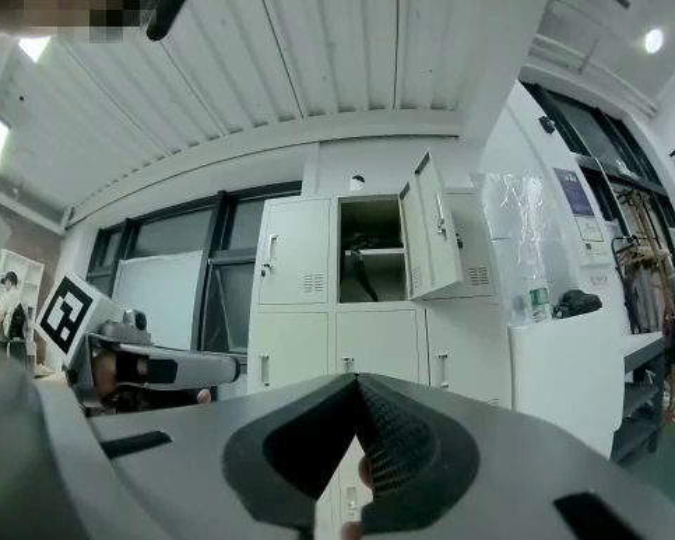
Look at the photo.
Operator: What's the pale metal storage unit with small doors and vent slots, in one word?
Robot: Lockers
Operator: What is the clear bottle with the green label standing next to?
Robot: A dark, lumpy object on the white surface.
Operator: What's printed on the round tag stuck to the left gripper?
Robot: The tag is square, with a black-and-white marker pattern.
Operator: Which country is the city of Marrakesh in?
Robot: Morocco
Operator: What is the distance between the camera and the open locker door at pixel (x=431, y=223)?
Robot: Roughly 22.3 inches.
